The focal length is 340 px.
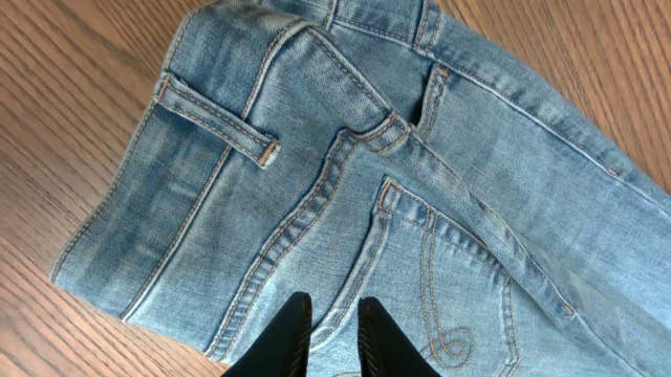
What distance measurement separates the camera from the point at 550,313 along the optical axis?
22.6 cm

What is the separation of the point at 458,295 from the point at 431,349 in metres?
0.037

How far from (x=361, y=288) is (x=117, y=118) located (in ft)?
0.518

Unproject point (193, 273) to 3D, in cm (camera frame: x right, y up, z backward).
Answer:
(-6.9, -4.1, -16.4)

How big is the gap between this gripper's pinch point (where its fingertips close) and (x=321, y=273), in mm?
87

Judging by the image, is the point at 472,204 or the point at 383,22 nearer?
the point at 383,22

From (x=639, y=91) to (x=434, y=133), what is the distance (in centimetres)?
14.2

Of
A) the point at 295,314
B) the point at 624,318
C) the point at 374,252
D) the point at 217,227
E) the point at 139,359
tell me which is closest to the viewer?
the point at 295,314

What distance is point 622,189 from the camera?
9.06 inches

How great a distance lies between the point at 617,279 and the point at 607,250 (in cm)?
2.6

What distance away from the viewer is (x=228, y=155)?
16.1 cm

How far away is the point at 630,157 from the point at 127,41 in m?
0.312

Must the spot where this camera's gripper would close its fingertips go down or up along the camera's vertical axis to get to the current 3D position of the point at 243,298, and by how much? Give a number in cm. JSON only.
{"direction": "down", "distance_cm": 2.1}

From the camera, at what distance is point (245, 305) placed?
6.76 inches

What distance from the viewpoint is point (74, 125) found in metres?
0.175

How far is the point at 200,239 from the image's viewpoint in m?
0.163

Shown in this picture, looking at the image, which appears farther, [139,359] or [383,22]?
[139,359]

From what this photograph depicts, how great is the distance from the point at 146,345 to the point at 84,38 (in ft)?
0.589

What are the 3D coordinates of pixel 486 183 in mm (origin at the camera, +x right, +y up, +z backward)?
(90, 3, -204)

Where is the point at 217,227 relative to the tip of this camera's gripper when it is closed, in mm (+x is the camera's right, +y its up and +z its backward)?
(-57, 15, -70)

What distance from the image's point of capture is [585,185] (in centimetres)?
22.4

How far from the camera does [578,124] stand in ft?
0.690

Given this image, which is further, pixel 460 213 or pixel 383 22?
pixel 460 213

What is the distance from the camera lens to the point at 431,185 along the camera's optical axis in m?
0.189

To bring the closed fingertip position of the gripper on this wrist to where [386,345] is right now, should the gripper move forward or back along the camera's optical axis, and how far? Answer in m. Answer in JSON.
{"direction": "back", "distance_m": 0.030}

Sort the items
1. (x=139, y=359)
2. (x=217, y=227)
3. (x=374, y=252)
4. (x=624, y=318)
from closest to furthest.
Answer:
(x=217, y=227) → (x=374, y=252) → (x=139, y=359) → (x=624, y=318)

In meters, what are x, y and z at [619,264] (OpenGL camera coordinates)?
(0.206, -0.055, -0.246)
